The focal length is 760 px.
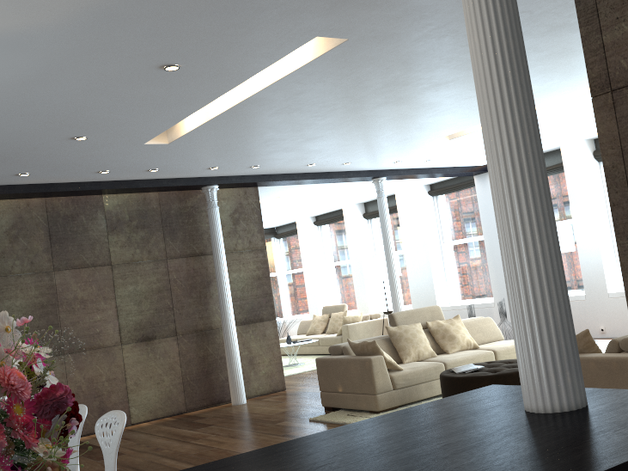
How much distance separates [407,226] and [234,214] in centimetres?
517

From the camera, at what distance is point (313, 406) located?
894 centimetres

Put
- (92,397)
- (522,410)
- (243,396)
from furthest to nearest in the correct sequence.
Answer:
(243,396) → (92,397) → (522,410)

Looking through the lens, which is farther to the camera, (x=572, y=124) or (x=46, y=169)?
(x=572, y=124)

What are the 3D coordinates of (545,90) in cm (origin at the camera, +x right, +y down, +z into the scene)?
(233, -145, 771)

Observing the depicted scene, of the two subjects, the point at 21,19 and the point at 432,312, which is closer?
the point at 21,19

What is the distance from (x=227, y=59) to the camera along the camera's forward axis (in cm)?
519

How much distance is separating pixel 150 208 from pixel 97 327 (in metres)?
1.68

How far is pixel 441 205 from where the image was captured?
14.6 meters

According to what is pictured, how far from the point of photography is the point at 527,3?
16.3ft

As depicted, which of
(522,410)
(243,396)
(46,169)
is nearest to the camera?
(522,410)

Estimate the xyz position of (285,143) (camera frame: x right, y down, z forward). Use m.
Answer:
(-0.32, -1.03, 8.45)

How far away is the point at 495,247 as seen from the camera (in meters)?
13.1

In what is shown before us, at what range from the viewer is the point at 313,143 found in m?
8.69

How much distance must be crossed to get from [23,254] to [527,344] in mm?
7821

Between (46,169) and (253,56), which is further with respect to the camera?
(46,169)

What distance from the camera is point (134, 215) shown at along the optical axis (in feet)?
32.0

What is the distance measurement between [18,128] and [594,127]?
769 cm

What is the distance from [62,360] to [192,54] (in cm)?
530

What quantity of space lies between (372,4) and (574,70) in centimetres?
318

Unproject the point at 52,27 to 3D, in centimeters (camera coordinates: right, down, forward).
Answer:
(-144, -115, 417)

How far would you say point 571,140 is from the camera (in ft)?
38.4

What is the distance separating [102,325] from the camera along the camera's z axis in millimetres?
9322
